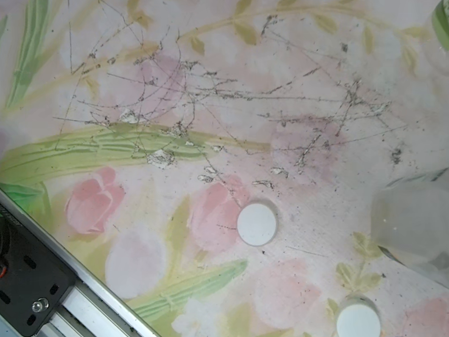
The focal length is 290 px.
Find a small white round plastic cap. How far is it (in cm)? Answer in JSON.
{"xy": [258, 218], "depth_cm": 26.8}
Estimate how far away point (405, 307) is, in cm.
26.6
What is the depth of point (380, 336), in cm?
26.6
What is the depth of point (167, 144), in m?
0.286
